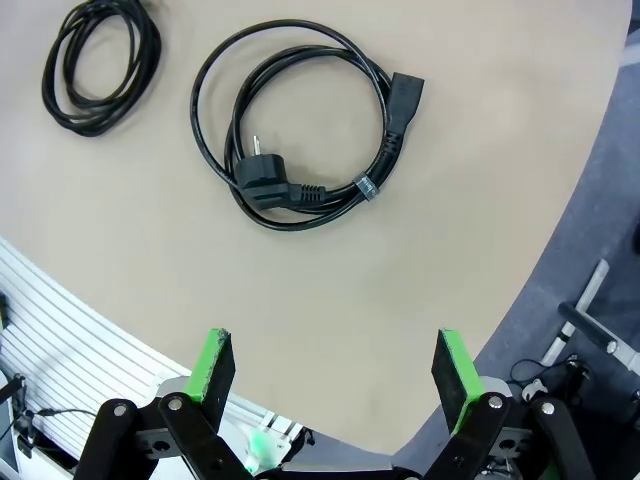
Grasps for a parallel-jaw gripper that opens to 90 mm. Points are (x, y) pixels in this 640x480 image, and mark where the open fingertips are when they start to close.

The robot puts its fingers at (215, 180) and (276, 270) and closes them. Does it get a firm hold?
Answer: No

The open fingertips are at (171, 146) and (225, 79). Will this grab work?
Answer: No

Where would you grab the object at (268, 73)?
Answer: [[227, 205], [289, 138]]

